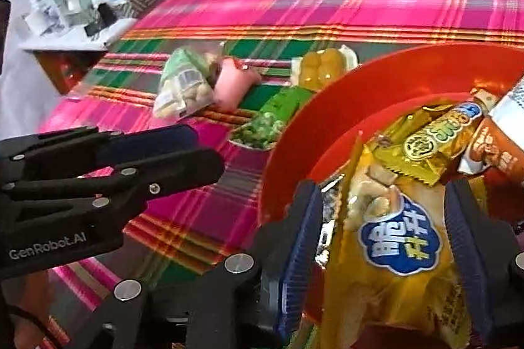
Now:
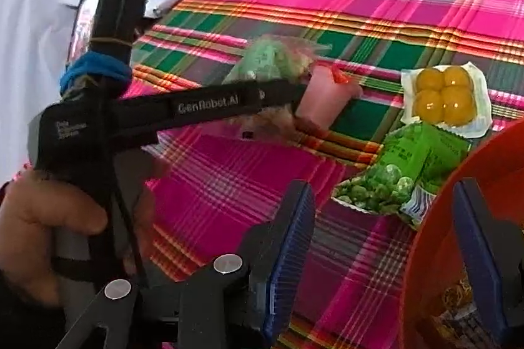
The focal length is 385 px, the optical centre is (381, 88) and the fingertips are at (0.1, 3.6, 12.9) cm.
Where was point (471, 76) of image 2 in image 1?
[344, 55]
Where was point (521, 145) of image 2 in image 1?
[360, 88]
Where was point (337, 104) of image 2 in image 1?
[242, 88]
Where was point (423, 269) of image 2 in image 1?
[287, 182]
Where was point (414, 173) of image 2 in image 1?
[285, 117]
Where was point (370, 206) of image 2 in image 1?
[256, 145]
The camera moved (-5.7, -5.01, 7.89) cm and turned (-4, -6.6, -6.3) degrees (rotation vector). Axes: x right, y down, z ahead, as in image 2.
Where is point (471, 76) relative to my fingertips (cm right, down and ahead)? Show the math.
Match in image 1: (344, 55)
Lens distortion: small
With the camera's turn undone = (344, 55) rotated by (4, 6.6, 6.3) degrees = (394, 26)
Parallax in x = 394 − 471 = -77 px
Pixels from centre = 394 − 381 = 13 px
Depth = (focal length × move right − pixels from centre × move ahead) / parallax = (385 × (-5.7) − 13 × 7.89) / (-77) = (-2194.5 − 102.57) / (-77) = -2297.07 / (-77) = 29.8 cm
Right of the camera ≈ 7.1 cm
Down from the camera ≈ -1.0 cm
Offset = (right, down, depth) − fingertips = (7.1, -1.0, 29.8) − (0.1, 3.6, 12.9) = (7.0, -4.6, 16.9) cm
Between the fingers? no
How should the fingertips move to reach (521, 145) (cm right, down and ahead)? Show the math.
Match in image 1: (360, 88)
Lens distortion: too large to triangulate
Depth ≈ 20.4 cm
Right of the camera ≈ 7.9 cm
Down from the camera ≈ 3.2 cm
Offset = (right, down, depth) − fingertips = (7.9, 3.2, 20.4) − (0.1, 3.6, 12.9) = (7.8, -0.4, 7.5) cm
Between the fingers? no
